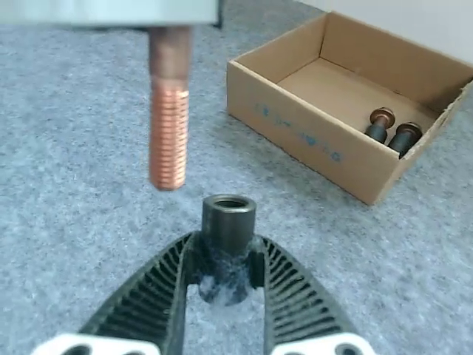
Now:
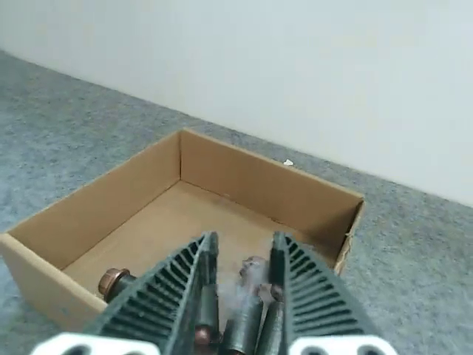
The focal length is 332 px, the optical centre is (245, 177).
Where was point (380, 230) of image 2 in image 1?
out of view
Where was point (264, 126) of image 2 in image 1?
[390, 21]
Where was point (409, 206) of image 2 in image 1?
out of view
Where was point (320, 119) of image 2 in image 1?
[446, 16]
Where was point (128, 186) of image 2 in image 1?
[289, 52]
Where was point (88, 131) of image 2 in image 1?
[243, 17]
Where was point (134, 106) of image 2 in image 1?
[275, 1]
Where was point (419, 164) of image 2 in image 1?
out of view
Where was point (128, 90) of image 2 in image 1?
out of view
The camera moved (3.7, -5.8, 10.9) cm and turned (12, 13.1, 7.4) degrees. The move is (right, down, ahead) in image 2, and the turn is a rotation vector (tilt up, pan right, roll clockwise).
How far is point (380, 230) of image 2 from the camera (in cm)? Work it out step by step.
Match in image 1: out of view, so can't triangulate
Estimated depth: about 27.0 cm
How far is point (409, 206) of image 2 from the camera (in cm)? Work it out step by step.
Match in image 1: out of view, so can't triangulate
Estimated depth: about 29.8 cm
